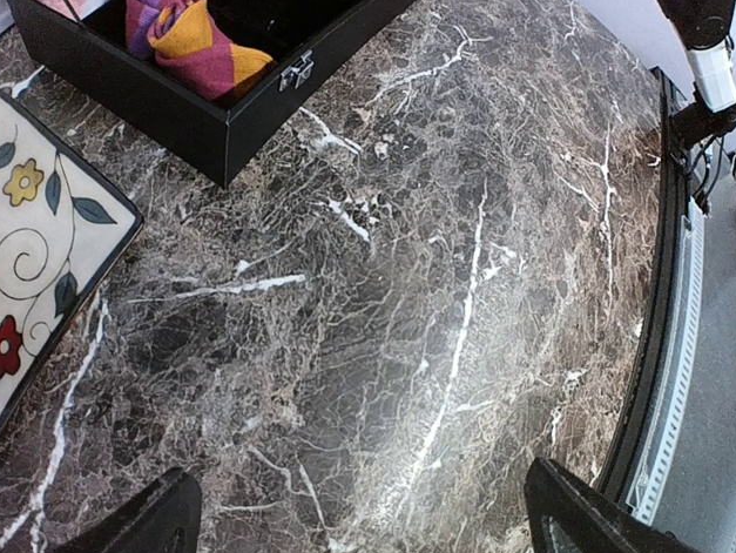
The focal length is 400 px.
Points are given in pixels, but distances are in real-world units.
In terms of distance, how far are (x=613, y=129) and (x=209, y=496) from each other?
592mm

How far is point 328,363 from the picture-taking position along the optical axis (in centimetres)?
25.3

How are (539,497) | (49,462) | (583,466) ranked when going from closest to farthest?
(539,497) < (49,462) < (583,466)

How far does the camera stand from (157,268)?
0.23 metres

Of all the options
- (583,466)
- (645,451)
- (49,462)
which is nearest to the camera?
(49,462)

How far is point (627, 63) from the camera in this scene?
548mm

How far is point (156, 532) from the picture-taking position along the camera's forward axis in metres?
0.07

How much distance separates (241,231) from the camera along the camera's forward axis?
0.26 meters

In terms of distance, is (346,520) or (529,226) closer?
(346,520)

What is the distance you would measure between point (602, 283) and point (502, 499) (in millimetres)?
230

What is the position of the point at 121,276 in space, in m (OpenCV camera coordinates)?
(-0.156, 0.000, 0.222)

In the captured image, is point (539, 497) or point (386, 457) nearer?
point (539, 497)

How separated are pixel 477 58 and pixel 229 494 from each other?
0.46 m

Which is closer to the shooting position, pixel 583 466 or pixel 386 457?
pixel 386 457

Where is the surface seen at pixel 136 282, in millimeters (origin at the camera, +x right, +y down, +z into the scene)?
(-145, 4, 225)

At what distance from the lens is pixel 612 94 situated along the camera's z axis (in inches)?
19.00

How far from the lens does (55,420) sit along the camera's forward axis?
7.27 inches

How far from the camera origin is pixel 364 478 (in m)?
0.24

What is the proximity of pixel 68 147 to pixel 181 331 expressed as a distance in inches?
5.96

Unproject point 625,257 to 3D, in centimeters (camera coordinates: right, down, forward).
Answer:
(28.4, -2.1, 38.3)

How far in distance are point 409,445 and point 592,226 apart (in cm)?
29.1

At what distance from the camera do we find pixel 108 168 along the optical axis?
235 millimetres

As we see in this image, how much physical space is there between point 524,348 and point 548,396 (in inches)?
1.91
